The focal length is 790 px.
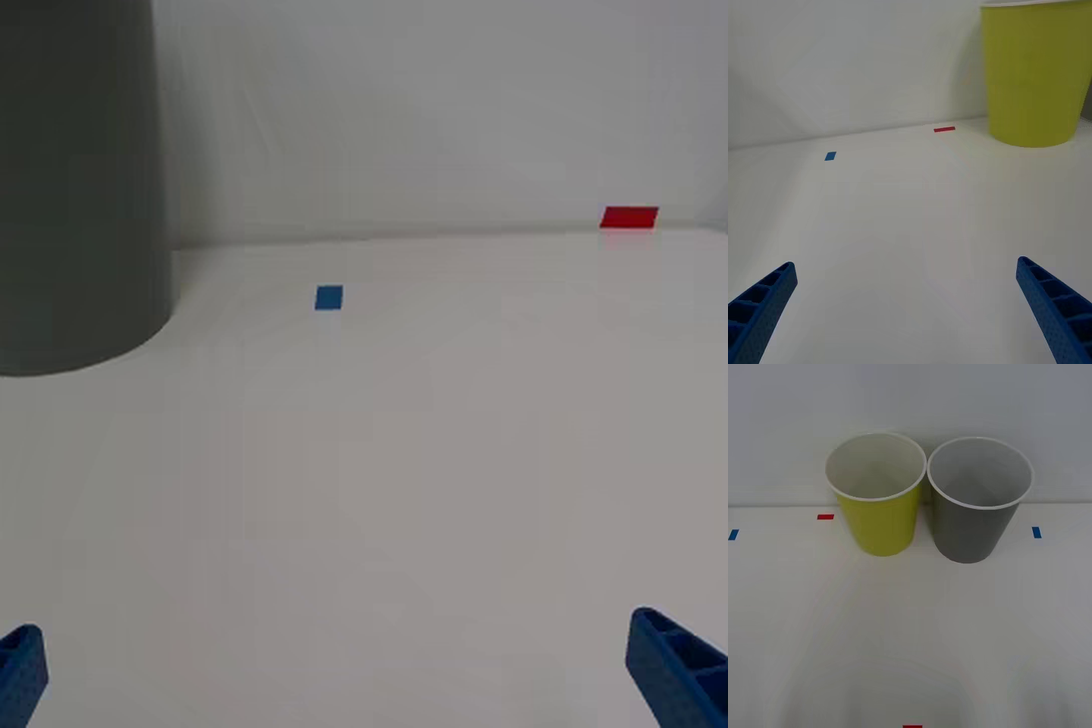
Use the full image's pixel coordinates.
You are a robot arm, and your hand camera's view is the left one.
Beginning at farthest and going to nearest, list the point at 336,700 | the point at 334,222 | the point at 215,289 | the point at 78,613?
the point at 334,222 > the point at 215,289 > the point at 78,613 > the point at 336,700

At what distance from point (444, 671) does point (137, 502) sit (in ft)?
0.570

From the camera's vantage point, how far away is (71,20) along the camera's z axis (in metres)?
0.392

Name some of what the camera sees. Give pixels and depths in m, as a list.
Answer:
- gray bin [33, 171]: 0.420 m

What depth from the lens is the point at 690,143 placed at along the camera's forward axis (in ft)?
2.066

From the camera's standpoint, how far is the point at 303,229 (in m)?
0.654

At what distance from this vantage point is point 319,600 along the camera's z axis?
1.068 feet

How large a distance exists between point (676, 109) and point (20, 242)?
47.9cm

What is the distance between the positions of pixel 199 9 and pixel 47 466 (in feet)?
1.125

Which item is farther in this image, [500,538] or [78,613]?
[500,538]

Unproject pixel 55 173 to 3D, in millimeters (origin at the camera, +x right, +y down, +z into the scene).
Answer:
(-167, -103, 426)

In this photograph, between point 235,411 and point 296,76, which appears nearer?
point 235,411

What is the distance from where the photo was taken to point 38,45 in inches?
15.24

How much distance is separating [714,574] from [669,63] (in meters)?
0.412

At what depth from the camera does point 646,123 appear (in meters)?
0.620

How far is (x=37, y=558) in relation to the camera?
349mm

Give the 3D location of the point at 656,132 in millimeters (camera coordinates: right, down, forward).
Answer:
(225, -177, 625)

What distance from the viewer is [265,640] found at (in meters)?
0.308
